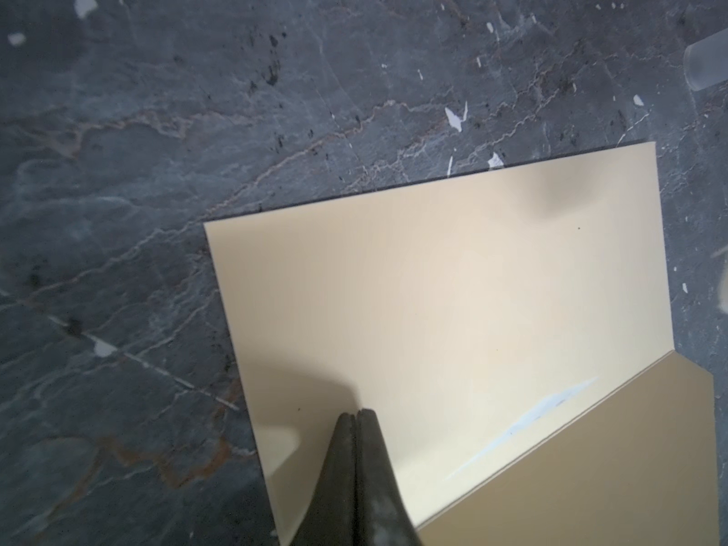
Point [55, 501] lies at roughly 0.071 m from the camera.
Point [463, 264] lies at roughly 0.115 m from the camera.
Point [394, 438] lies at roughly 0.106 m from the camera.
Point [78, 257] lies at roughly 0.071 m from the camera.
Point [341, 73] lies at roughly 0.096 m from the camera.
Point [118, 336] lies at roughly 0.075 m from the camera.
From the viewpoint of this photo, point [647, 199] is 0.166 m away.
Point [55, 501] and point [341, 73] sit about 0.129 m from each other.
